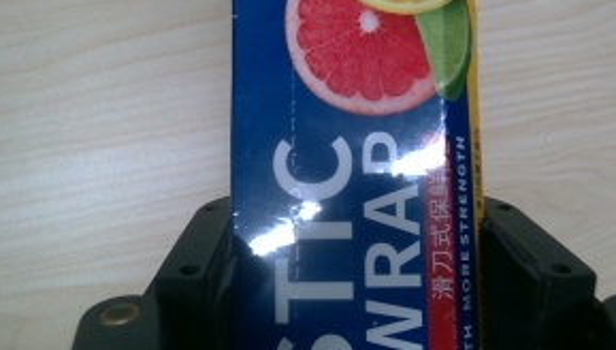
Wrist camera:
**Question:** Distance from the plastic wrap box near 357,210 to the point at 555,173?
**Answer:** 199 mm.

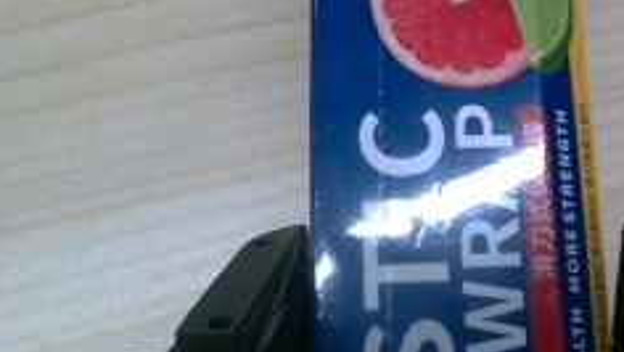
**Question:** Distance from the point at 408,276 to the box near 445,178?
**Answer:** 17 mm.

